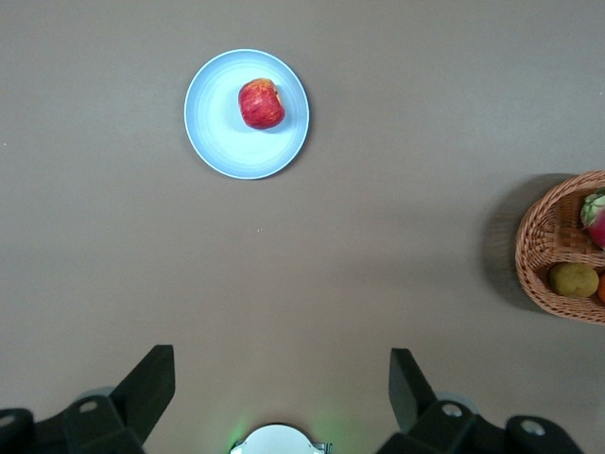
Say the depth of point (563, 89). (Unit: m) Digits only.
0.588
Say the depth of point (181, 243). (Unit: m) Digits only.
0.649
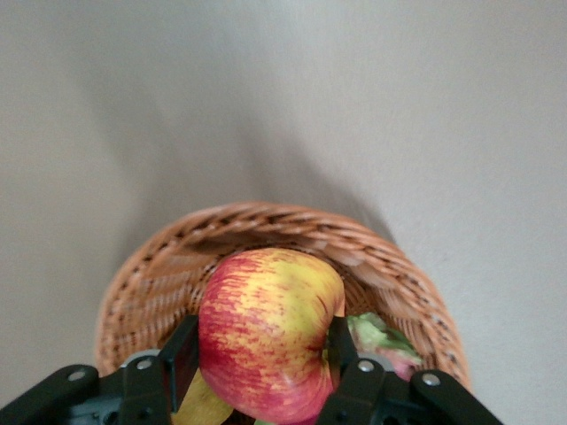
Say the depth of point (349, 386). (Unit: m) Digits only.
0.101
Say the depth of point (358, 257). (Unit: m) Digits only.
0.200
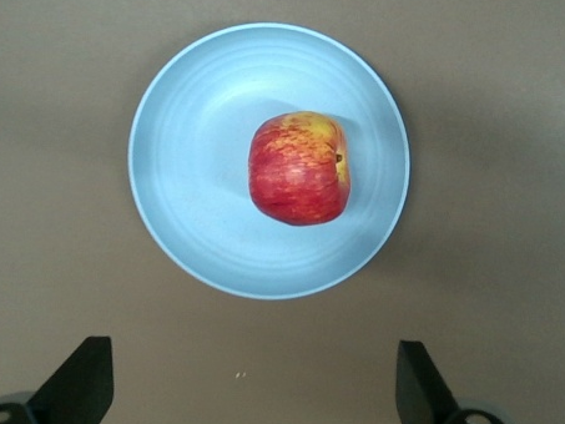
Say the depth of point (319, 38). (Unit: m) Digits only.
0.314
Say the depth of point (556, 75). (Unit: m) Digits only.
0.330
